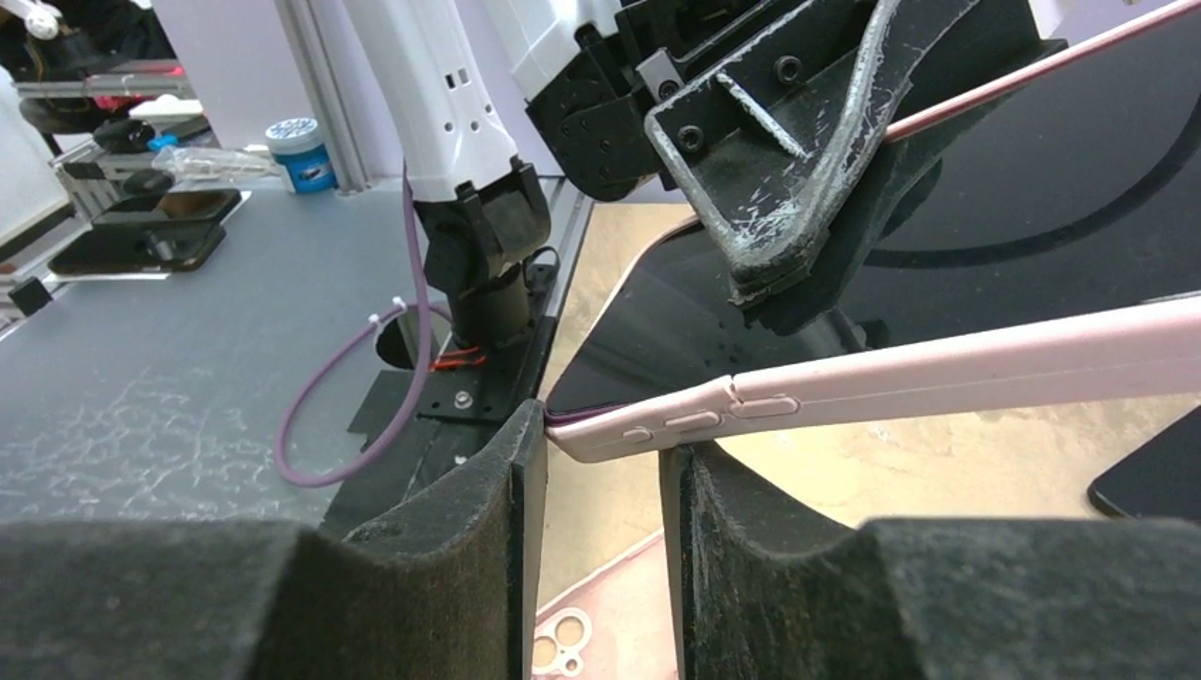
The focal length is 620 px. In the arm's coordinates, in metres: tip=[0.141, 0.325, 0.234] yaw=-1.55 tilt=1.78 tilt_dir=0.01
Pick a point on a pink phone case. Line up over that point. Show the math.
Pink phone case: at (1119, 353)
Where the gripper would land: (605, 412)
Gap right in the image ≈ 0.067 m
Gap up in the image ≈ -0.047 m, ignoring height (the point only appears above the landing spot because of the viewpoint)
Image right, in the arm's axes = (cos(yaw), sin(yaw)) = (cos(-1.55), sin(-1.55)) = (0.021, -1.000)
Image up, in the arm's axes = (-sin(yaw), cos(yaw)) = (1.000, 0.021)
Move = gap right * image right + gap up * image up = 0.067 * (0.021, -1.000) + (-0.047) * (1.000, 0.021) = (-0.046, -0.068) m
Goal = tip + move = (0.141, 0.325) + (-0.046, -0.068) = (0.095, 0.257) m
Length of the move = sqrt((-0.046)^2 + (-0.068)^2) = 0.082 m
Lined up before moving (within 0.02 m)? 0.082 >= 0.02, so no
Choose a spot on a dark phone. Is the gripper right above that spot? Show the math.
Dark phone: at (1149, 488)
Where the gripper would land: (605, 412)
Gap right in the image ≈ 0.318 m
Gap up in the image ≈ 0.126 m, ignoring height (the point only appears below the landing spot because of the viewpoint)
Image right, in the arm's axes = (cos(yaw), sin(yaw)) = (cos(-1.55), sin(-1.55)) = (0.021, -1.000)
Image up, in the arm's axes = (-sin(yaw), cos(yaw)) = (1.000, 0.021)
Move = gap right * image right + gap up * image up = 0.318 * (0.021, -1.000) + 0.126 * (1.000, 0.021) = (0.133, -0.315) m
Goal = tip + move = (0.141, 0.325) + (0.133, -0.315) = (0.274, 0.010) m
Length of the move = sqrt(0.133^2 + (-0.315)^2) = 0.342 m
Lined up (within 0.02 m)? 0.342 >= 0.02, so no
